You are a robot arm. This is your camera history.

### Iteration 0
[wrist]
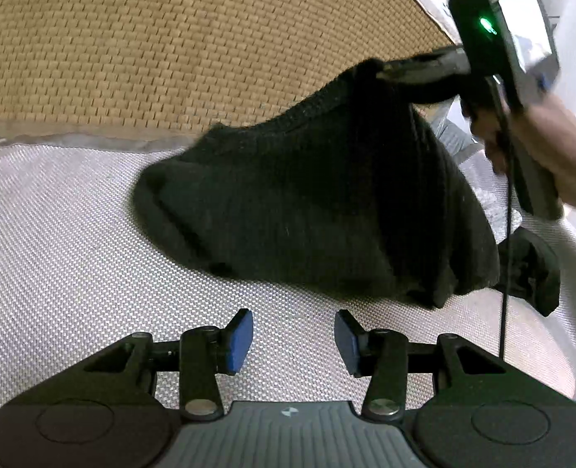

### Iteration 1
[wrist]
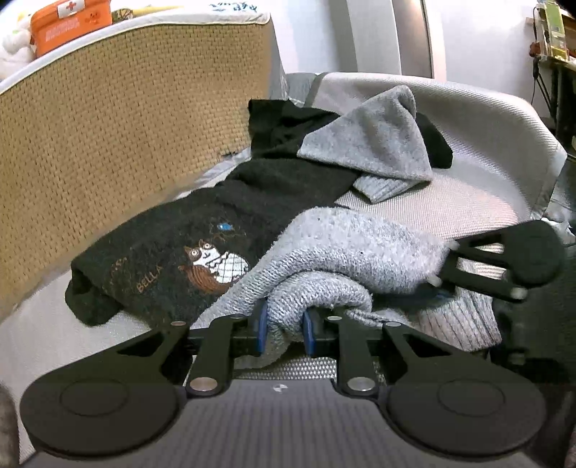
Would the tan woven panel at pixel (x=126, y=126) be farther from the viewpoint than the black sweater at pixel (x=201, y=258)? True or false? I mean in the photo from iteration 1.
True.

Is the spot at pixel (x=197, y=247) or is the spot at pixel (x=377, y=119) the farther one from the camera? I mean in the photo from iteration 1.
spot at pixel (x=377, y=119)

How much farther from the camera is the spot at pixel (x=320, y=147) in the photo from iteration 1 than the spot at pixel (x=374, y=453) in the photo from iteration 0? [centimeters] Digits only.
40.8

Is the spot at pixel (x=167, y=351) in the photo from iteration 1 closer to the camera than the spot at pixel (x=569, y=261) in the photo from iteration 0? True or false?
True.

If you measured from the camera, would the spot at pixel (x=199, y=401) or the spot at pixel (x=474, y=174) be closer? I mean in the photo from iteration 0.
spot at pixel (x=199, y=401)

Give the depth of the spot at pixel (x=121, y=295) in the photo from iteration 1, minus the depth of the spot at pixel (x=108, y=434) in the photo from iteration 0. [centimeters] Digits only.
23.4

